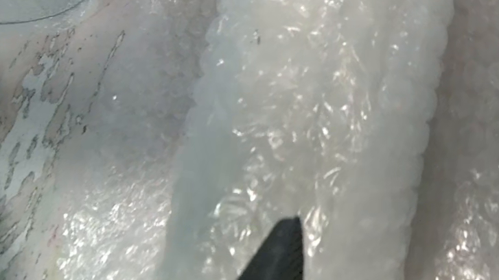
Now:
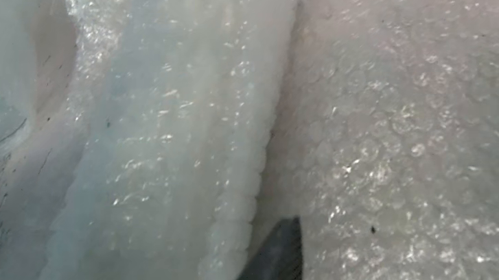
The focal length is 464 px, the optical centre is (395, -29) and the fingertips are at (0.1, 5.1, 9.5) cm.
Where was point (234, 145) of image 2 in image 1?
[401, 84]
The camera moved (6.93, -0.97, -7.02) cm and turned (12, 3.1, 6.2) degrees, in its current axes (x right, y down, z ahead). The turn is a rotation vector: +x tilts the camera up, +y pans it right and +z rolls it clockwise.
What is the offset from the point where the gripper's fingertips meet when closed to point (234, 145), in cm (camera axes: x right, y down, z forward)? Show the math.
In image 1: (401, 84)
Lens distortion: small
With the camera's turn undone = (401, 84) rotated by (-12, -3.1, -6.2) degrees = (394, 194)
Disparity in x = 394 − 234 = 160 px
Pixels from centre = 394 − 395 = -1 px
Depth = (focal length × move right − pixels from centre × move ahead) / disparity = (464 × 6.93 − (-1) × (-7.02)) / 160 = (3215.52 − 7.02) / 160 = 3208.5 / 160 = 20.1 cm
Right of the camera ≈ -7.0 cm
Down from the camera ≈ 7.1 cm
From the fingertips = (right, down, depth) − fingertips = (-7.0, 7.1, 20.1) − (0.1, 5.1, 9.5) = (-7.1, 2.0, 10.6) cm
Between the fingers? no
